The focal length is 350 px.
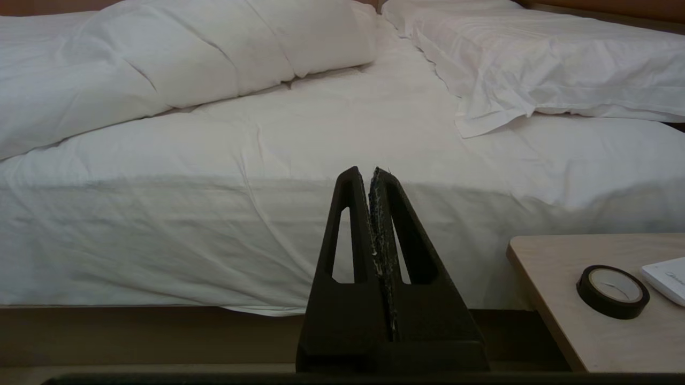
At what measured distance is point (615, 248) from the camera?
425 millimetres

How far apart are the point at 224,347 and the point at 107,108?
19.48 inches

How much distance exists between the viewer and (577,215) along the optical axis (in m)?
0.456

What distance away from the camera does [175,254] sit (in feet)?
1.636

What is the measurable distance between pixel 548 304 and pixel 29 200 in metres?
0.660

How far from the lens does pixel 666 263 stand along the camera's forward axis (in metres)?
0.383

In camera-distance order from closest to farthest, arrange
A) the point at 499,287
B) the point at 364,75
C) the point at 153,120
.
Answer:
the point at 499,287 < the point at 153,120 < the point at 364,75

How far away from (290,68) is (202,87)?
177mm

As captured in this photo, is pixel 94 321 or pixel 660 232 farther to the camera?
pixel 94 321

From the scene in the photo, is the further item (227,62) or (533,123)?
(227,62)

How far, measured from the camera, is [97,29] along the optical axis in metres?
0.599

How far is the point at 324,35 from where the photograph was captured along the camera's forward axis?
677mm

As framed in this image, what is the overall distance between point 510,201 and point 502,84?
0.586ft

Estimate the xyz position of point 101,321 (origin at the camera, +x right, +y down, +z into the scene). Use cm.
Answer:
(-46.1, 24.5, 65.5)

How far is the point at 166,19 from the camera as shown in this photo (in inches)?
22.79

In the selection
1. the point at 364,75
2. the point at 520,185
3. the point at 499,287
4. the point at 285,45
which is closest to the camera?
the point at 520,185

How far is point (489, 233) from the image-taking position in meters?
0.464

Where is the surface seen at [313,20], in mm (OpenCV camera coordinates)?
(-56, -323, 648)

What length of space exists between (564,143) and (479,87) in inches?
5.79

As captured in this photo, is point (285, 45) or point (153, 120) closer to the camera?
point (153, 120)

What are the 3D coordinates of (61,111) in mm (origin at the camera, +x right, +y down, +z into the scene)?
(-406, -117, 497)

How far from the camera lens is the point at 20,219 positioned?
48.4 cm

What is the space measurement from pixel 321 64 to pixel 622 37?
0.529m
